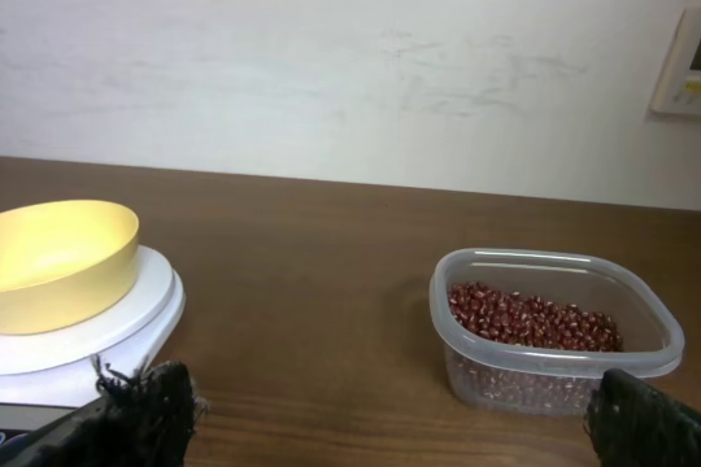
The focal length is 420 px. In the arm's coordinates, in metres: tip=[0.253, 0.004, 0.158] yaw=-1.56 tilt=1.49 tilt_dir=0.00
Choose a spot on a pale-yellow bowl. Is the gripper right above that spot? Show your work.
Pale-yellow bowl: at (61, 244)
Where the gripper would land: below the picture
Offset right in the picture: about -0.261 m
Offset up in the picture: about 0.217 m
Picture right, in the arm's axes = (cos(yaw), sin(yaw)) = (cos(-1.56), sin(-1.56)) = (0.011, -1.000)
Picture up, in the arm's axes = (-sin(yaw), cos(yaw)) = (1.000, 0.011)
Move = offset right * picture right + offset up * picture up = -0.261 * (0.011, -1.000) + 0.217 * (1.000, 0.011) = (0.214, 0.263) m
New position = tip + move = (0.253, 0.004) + (0.214, 0.263) = (0.467, 0.267) m
Length of the move = sqrt(0.214^2 + 0.263^2) = 0.339 m
Lined up (within 0.02 m)? 0.339 >= 0.02, so no
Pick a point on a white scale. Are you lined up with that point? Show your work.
White scale: at (39, 367)
Where the gripper would land: below the picture
Offset right in the picture: about -0.217 m
Offset up in the picture: about 0.120 m
Picture right, in the arm's axes = (cos(yaw), sin(yaw)) = (cos(-1.56), sin(-1.56)) = (0.011, -1.000)
Picture up, in the arm's axes = (-sin(yaw), cos(yaw)) = (1.000, 0.011)
Move = offset right * picture right + offset up * picture up = -0.217 * (0.011, -1.000) + 0.120 * (1.000, 0.011) = (0.118, 0.218) m
New position = tip + move = (0.253, 0.004) + (0.118, 0.218) = (0.371, 0.222) m
Length of the move = sqrt(0.118^2 + 0.218^2) = 0.248 m
Lined up (within 0.02 m)? 0.248 >= 0.02, so no
